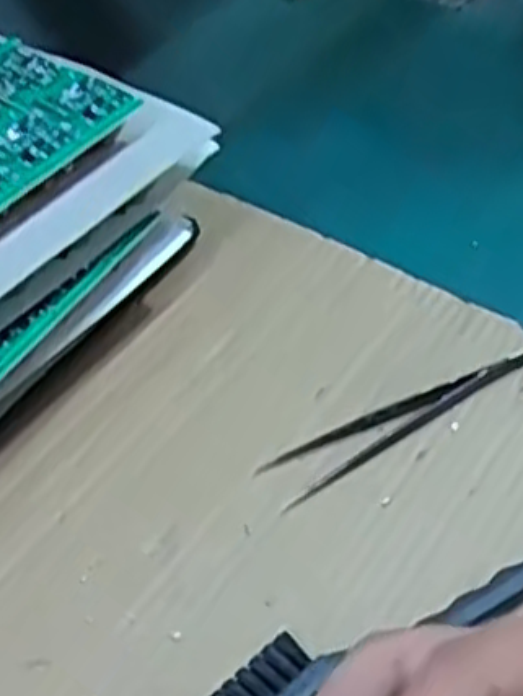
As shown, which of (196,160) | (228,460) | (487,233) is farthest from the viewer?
(487,233)

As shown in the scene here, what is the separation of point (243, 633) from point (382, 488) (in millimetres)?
85

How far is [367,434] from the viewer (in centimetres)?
43.2

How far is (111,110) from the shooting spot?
1.435ft

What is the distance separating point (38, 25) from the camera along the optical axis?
2.270ft

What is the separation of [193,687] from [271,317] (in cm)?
18.1

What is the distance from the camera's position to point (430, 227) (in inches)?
21.51

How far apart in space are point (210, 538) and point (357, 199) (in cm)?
23.0

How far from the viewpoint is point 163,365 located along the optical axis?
46.0 centimetres

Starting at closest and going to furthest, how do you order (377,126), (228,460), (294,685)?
(294,685)
(228,460)
(377,126)

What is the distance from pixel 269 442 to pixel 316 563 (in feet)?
0.197

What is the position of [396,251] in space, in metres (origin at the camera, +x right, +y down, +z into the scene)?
(0.071, -0.050, 0.555)

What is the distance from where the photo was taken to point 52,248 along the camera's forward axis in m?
0.416

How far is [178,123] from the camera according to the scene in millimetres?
463

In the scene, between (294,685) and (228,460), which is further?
(228,460)

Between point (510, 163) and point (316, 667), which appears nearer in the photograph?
point (316, 667)

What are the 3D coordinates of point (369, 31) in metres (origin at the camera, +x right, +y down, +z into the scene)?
(0.064, -0.187, 0.641)

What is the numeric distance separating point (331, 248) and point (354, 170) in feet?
0.267

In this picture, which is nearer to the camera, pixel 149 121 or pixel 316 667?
pixel 316 667

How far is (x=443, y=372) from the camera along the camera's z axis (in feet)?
1.480

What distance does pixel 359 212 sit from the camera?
1.840 ft

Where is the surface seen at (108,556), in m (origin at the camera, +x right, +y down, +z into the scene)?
(-0.058, 0.079, 0.395)

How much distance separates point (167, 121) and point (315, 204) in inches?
5.16
